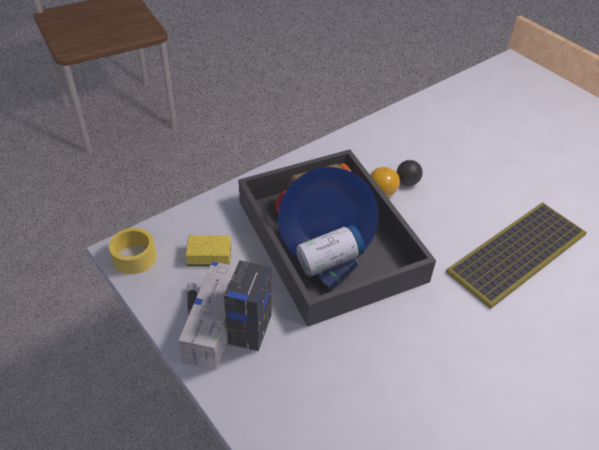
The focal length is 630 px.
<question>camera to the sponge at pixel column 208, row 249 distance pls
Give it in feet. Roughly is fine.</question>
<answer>5 ft</answer>
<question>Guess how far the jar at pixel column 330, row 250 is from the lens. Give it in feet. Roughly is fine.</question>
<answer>4 ft</answer>
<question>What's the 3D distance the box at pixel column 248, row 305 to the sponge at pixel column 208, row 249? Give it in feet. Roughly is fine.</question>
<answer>1 ft</answer>
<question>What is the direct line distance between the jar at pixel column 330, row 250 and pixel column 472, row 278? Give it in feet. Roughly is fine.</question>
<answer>1 ft</answer>
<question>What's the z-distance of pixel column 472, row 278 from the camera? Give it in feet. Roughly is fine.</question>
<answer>5 ft</answer>
